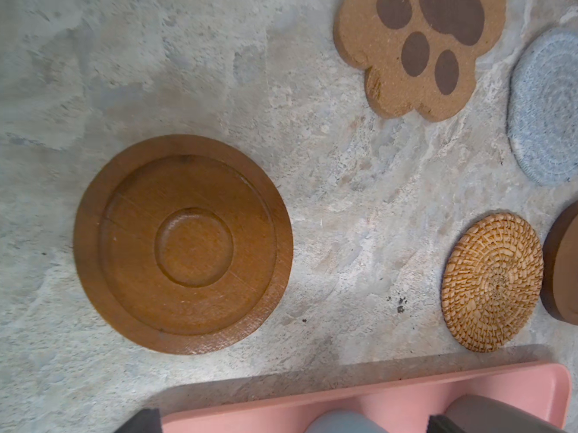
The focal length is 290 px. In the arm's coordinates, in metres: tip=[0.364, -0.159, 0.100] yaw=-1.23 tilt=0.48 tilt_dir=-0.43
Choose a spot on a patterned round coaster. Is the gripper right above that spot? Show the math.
Patterned round coaster: pixel (559, 82)
Spot straight below the gripper: (249, 324)
Offset right in the image ≈ 0.250 m
Offset up in the image ≈ 0.157 m
Image right, in the arm's axes = (cos(yaw), sin(yaw)) = (cos(-1.23), sin(-1.23)) = (0.334, -0.942)
Image up, in the arm's axes = (-sin(yaw), cos(yaw)) = (0.942, 0.334)
Move = offset right × image right + offset up × image up = 0.250 × (0.334, -0.942) + 0.157 × (0.942, 0.334) = (0.231, -0.183) m
New position = tip + move = (0.364, -0.159) + (0.231, -0.183) = (0.595, -0.342) m
Distance to move = √(0.231² + (-0.183)²) = 0.295 m
Lined up (within 0.02 m)? 0.295 ≥ 0.02, so no
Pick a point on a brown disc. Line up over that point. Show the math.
Brown disc: pixel (185, 236)
Spot straight below the gripper: (249, 324)
Offset right in the image ≈ -0.033 m
Offset up in the image ≈ 0.050 m
Image right, in the arm's axes = (cos(yaw), sin(yaw)) = (cos(-1.23), sin(-1.23)) = (0.334, -0.942)
Image up, in the arm's axes = (-sin(yaw), cos(yaw)) = (0.942, 0.334)
Move = offset right × image right + offset up × image up = -0.033 × (0.334, -0.942) + 0.050 × (0.942, 0.334) = (0.036, 0.048) m
New position = tip + move = (0.364, -0.159) + (0.036, 0.048) = (0.400, -0.111) m
Distance to move = √(0.036² + 0.048²) = 0.060 m
Lined up to begin with (within 0.02 m)? 0.060 ≥ 0.02, so no
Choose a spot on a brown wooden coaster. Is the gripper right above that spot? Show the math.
Brown wooden coaster: pixel (412, 32)
Spot straight below the gripper: (249, 324)
Offset right in the image ≈ 0.106 m
Offset up in the image ≈ 0.166 m
Image right, in the arm's axes = (cos(yaw), sin(yaw)) = (cos(-1.23), sin(-1.23)) = (0.334, -0.942)
Image up, in the arm's axes = (-sin(yaw), cos(yaw)) = (0.942, 0.334)
Move = offset right × image right + offset up × image up = 0.106 × (0.334, -0.942) + 0.166 × (0.942, 0.334) = (0.192, -0.044) m
New position = tip + move = (0.364, -0.159) + (0.192, -0.044) = (0.556, -0.203) m
Distance to move = √(0.192² + (-0.044)²) = 0.197 m
Lined up (within 0.02 m)? 0.197 ≥ 0.02, so no
